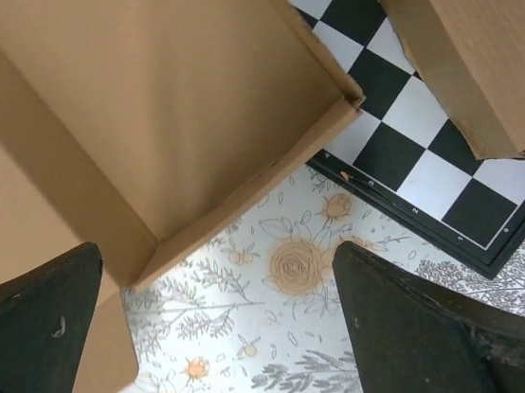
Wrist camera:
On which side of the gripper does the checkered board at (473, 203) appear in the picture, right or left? Right.
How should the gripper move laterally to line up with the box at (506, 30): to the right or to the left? Right.
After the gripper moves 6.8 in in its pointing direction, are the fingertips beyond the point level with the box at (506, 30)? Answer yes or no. Yes.
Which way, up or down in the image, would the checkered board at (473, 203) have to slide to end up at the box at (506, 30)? Up.
